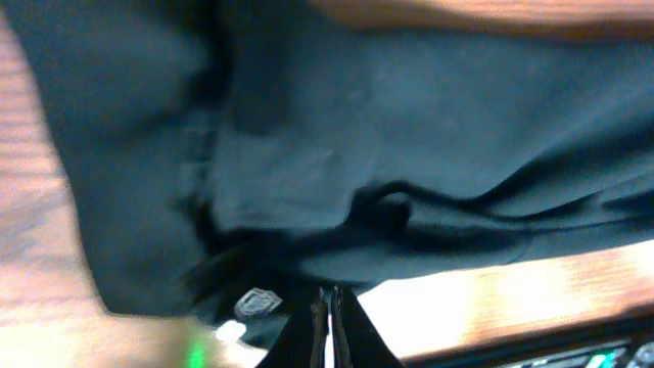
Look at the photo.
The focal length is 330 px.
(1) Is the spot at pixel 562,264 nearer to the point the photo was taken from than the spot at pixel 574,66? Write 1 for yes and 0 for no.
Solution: 0
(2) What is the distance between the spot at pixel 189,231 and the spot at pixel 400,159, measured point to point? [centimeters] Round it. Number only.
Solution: 11
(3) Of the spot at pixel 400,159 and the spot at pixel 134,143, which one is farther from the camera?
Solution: spot at pixel 400,159
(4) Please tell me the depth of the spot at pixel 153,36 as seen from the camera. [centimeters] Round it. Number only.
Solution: 13
